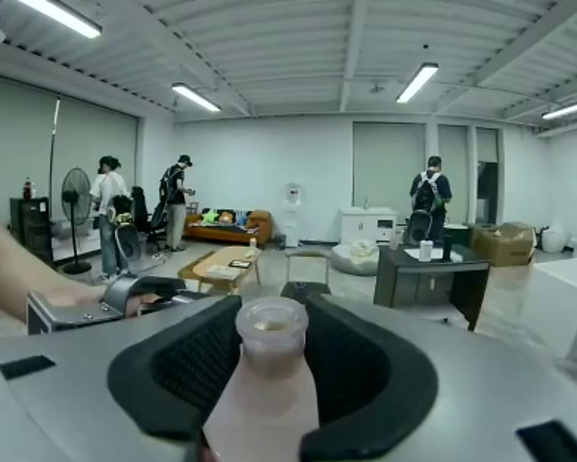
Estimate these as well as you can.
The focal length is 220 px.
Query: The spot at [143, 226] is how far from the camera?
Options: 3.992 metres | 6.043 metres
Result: 3.992 metres
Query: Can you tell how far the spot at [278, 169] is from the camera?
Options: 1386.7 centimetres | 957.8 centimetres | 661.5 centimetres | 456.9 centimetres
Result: 456.9 centimetres
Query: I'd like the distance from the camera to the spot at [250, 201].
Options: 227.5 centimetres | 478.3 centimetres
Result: 478.3 centimetres
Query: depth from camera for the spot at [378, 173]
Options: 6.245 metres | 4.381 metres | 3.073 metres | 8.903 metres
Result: 4.381 metres
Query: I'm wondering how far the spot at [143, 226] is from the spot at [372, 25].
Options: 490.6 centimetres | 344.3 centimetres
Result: 490.6 centimetres
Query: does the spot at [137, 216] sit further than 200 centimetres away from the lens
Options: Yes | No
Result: Yes
